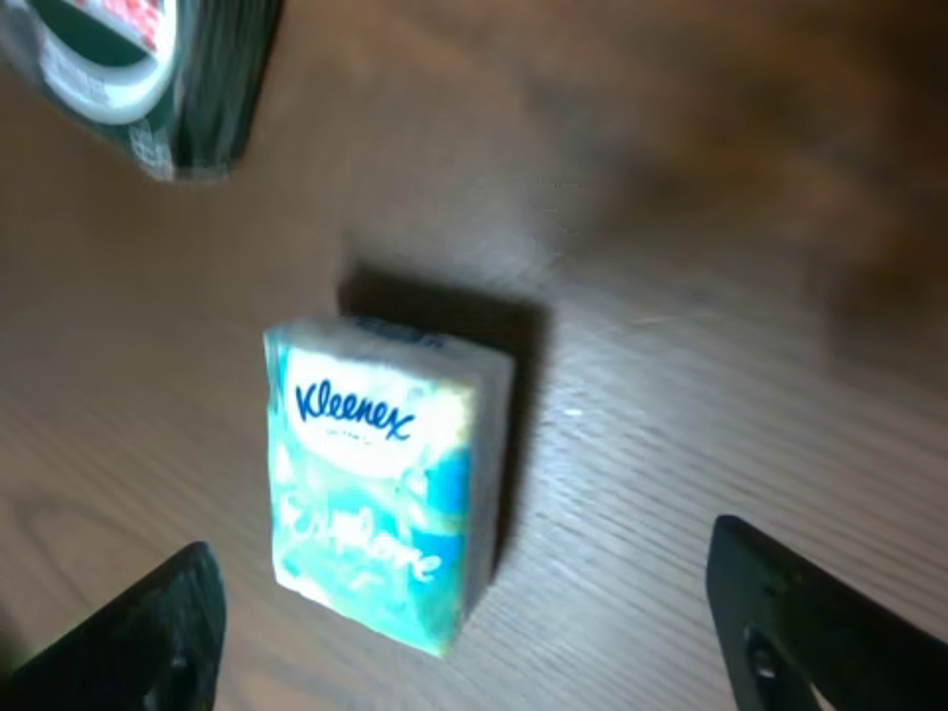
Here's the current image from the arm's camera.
hmm, the teal packet located at [390, 394]... left of my hand or right? Answer: Left
What distance separates the teal packet located at [390, 394] from the camera? Answer: 5.2 inches
What vertical correction in the tool frame aligns the tool tip with the teal packet located at [390, 394]? Answer: 0.3 inches up
